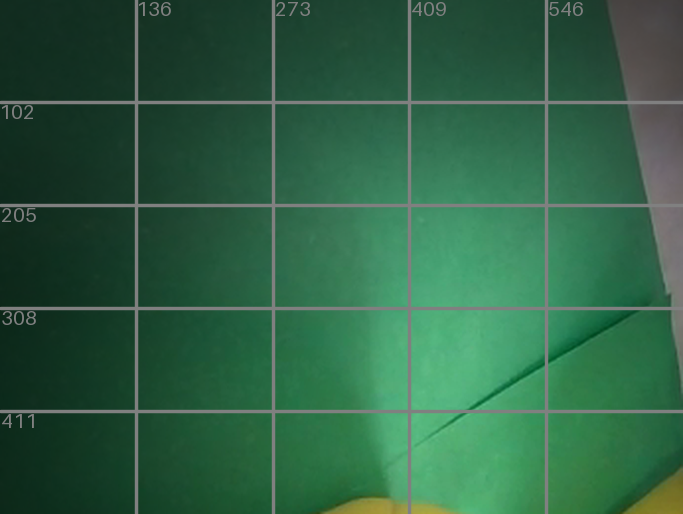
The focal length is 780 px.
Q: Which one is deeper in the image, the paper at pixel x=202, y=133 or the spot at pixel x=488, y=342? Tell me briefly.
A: The spot at pixel x=488, y=342 lies farther out.
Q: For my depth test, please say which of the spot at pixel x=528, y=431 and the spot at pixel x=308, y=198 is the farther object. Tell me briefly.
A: The spot at pixel x=528, y=431 is deeper.
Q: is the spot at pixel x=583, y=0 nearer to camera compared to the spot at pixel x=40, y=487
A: no
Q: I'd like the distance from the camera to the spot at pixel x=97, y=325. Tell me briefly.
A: The camera is 73 millimeters from the spot at pixel x=97, y=325.
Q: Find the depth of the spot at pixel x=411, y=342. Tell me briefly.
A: Depth: 94 millimeters.
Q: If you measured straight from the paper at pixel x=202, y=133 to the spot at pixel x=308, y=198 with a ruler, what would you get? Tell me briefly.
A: The distance is about 14 millimeters.
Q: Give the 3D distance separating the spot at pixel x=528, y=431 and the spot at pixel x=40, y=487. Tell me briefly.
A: I get 64 millimeters.
